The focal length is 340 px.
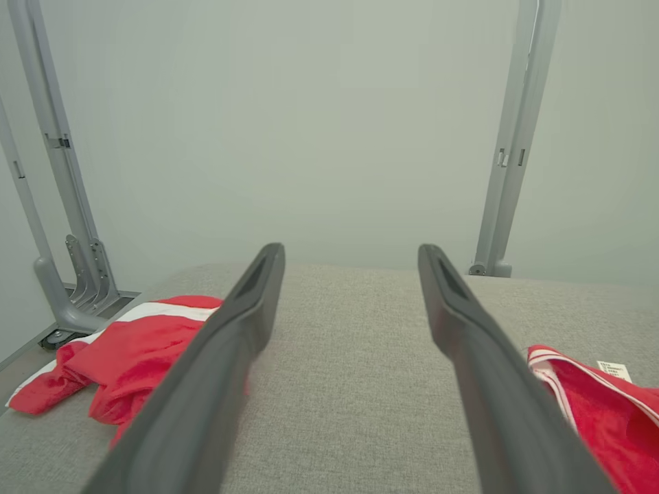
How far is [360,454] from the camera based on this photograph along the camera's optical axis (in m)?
0.241

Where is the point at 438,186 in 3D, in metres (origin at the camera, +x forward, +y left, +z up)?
(0.710, -0.233, 0.129)

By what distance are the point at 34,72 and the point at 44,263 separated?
1.358 ft

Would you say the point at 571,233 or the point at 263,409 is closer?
the point at 263,409

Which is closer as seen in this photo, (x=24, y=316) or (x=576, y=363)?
(x=576, y=363)

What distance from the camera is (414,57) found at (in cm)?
61.3

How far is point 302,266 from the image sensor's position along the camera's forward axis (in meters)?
0.512

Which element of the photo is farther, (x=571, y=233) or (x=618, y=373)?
(x=571, y=233)

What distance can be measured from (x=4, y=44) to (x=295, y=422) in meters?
0.889

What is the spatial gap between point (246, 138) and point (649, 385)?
2.408 feet

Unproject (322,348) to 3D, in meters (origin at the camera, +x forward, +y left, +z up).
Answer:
(0.335, 0.006, -0.100)

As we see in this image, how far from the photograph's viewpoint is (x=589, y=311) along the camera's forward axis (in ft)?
1.273

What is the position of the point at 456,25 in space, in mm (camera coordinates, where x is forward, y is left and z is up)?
(582, -229, 402)

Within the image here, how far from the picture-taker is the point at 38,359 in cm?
78.3

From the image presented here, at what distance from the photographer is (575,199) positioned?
0.687 m

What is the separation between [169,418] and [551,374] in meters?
0.273

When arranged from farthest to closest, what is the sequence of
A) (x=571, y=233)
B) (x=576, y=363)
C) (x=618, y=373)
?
(x=571, y=233), (x=618, y=373), (x=576, y=363)

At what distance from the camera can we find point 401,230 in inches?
30.01

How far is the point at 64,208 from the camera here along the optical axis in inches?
32.95

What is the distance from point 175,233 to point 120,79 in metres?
0.359

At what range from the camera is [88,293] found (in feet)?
3.105

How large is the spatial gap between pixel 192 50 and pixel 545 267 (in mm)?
901

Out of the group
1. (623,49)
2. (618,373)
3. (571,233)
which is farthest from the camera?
(571,233)
